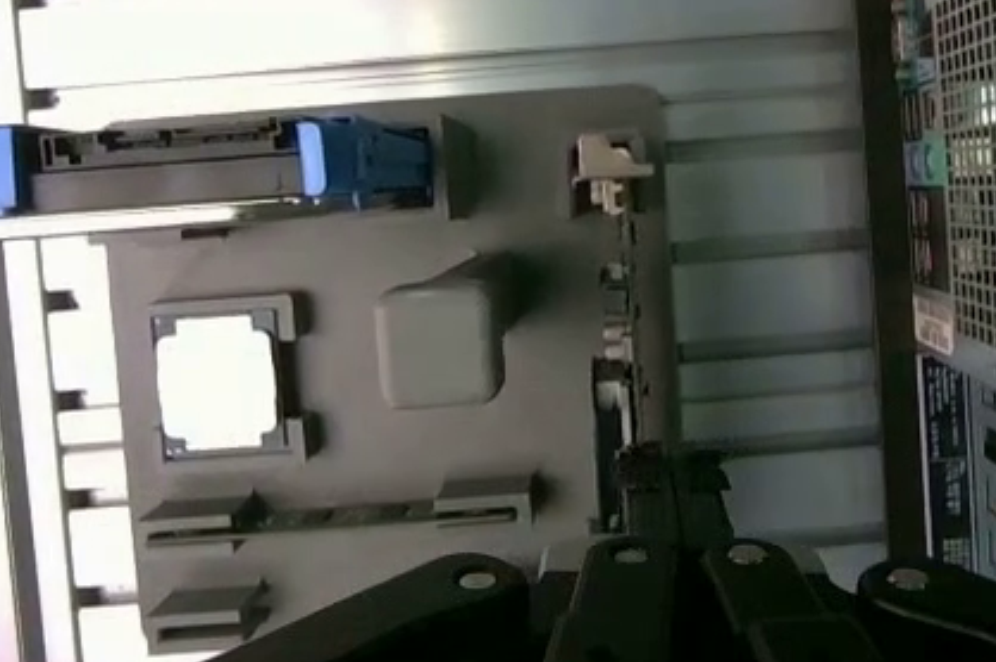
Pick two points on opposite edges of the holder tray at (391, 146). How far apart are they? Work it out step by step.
True span ≈ 2.3 cm
Edges: (152, 130), (155, 228)
Apparent span = sqrt((155 - 152)^2 + (228 - 130)^2) = 98 px
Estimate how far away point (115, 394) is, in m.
0.37
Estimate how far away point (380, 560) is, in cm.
36.6
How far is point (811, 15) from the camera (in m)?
0.37
